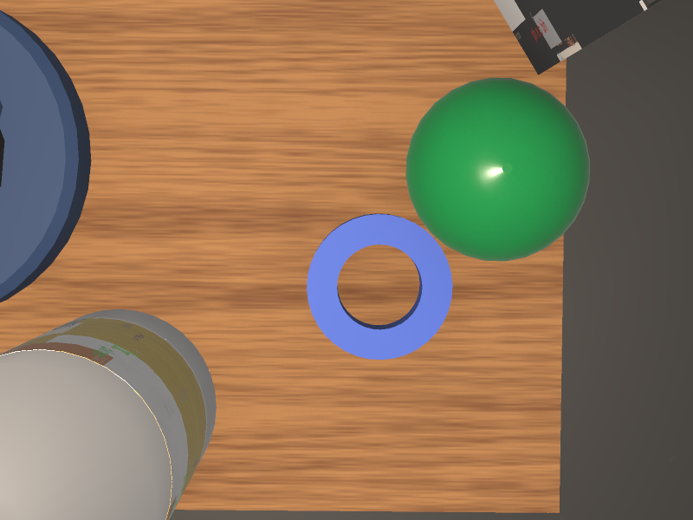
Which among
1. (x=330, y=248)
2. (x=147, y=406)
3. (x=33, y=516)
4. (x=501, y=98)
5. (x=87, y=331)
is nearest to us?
(x=33, y=516)

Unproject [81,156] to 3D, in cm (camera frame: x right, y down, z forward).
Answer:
(-9.8, -3.8, 55.1)

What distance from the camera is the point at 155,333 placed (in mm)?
536

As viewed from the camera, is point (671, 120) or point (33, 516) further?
point (671, 120)

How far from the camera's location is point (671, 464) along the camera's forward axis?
0.581 meters

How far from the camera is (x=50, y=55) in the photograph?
1.819 ft

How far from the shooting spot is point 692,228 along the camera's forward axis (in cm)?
57.7

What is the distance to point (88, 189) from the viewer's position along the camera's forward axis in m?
0.576

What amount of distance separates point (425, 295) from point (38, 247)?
0.472ft

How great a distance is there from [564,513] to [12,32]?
0.278 metres

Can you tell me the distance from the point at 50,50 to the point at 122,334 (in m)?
0.131

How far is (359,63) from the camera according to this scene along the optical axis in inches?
22.59

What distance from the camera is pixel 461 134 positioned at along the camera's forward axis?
1.688 feet

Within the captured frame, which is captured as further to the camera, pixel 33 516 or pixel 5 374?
pixel 5 374

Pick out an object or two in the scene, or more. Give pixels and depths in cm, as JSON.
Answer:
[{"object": "ball", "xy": [497, 169], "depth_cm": 50.9}]

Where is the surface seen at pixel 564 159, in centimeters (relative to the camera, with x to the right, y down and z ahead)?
(7.6, -3.5, 51.6)

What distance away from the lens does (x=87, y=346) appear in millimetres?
451

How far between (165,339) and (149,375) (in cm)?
7.6
